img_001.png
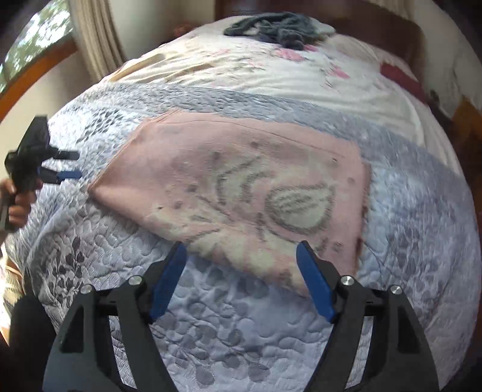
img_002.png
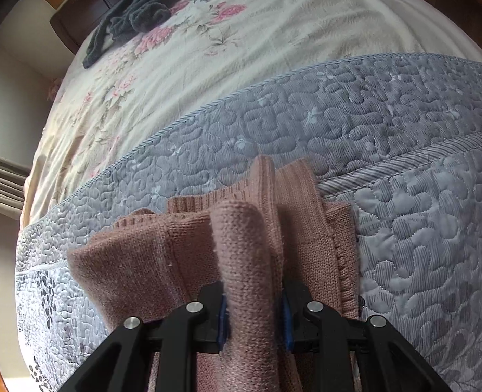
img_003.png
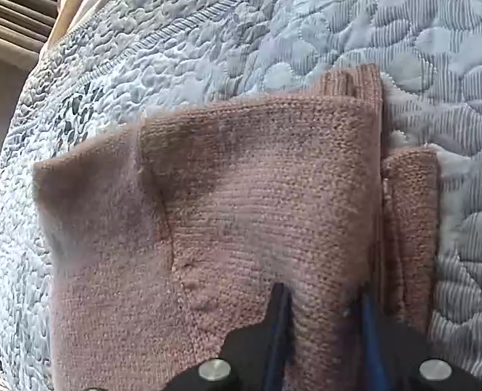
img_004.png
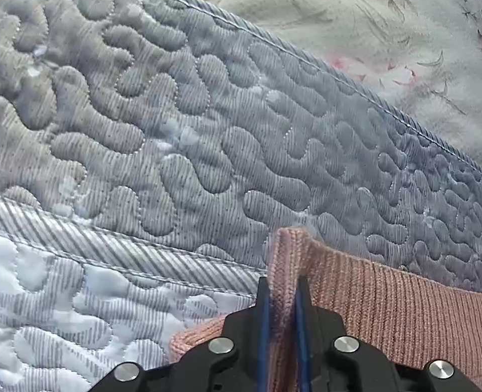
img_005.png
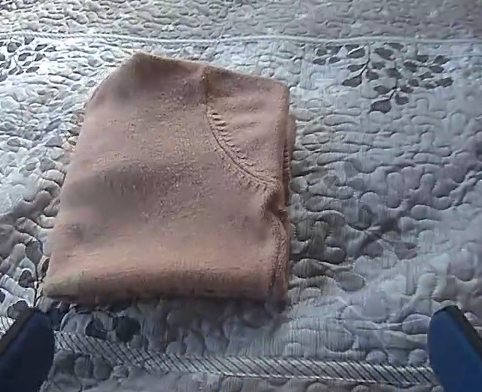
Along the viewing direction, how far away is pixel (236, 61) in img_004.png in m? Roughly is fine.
0.17 m
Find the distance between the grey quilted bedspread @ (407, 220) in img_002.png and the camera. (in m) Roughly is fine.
0.13 m
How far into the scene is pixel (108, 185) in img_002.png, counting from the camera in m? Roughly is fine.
0.34 m
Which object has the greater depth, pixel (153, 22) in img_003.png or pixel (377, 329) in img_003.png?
pixel (153, 22) in img_003.png
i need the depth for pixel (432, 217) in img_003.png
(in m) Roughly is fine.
0.13 m
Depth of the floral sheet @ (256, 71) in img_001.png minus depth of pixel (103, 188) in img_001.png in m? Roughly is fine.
0.27 m
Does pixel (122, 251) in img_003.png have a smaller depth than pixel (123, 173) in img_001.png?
yes
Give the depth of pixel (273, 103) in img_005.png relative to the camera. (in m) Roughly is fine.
0.48 m
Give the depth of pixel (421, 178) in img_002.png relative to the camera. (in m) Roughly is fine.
0.14 m
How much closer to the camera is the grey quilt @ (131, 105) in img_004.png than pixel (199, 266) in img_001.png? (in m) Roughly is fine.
0.06 m
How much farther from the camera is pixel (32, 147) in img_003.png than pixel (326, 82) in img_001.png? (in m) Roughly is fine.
0.17 m
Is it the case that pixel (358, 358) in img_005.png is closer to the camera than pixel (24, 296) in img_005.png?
yes
